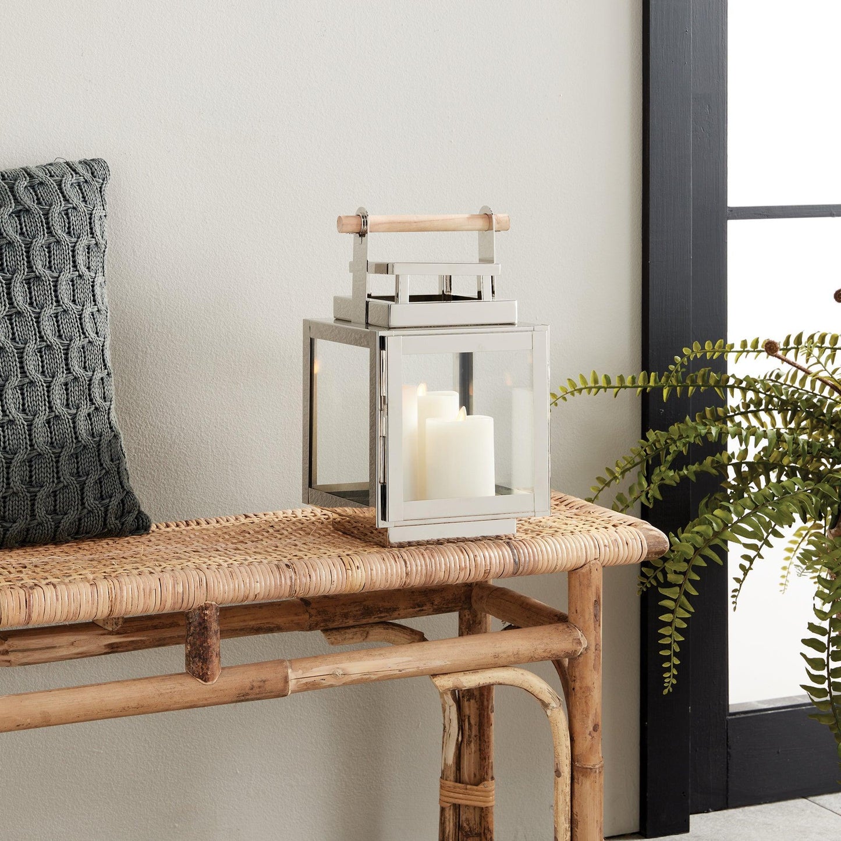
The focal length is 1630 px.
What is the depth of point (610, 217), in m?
2.287
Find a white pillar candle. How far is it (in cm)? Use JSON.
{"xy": [425, 414], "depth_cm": 180.0}
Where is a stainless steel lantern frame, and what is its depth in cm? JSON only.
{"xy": [386, 379], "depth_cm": 174.6}
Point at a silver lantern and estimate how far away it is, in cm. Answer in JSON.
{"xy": [426, 393], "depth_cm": 179.7}
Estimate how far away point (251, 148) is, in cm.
208.7
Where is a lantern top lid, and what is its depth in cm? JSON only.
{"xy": [446, 272], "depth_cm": 178.8}
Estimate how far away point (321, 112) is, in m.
2.113
